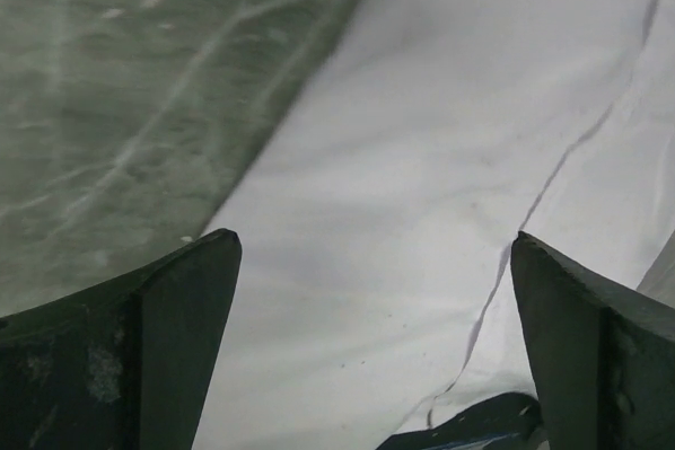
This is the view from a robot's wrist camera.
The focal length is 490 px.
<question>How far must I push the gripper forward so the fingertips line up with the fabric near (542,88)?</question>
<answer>About 5.6 inches.</answer>
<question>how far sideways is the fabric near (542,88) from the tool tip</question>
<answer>Right by 3.6 inches.</answer>
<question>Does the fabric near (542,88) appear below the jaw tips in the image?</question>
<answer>No.</answer>
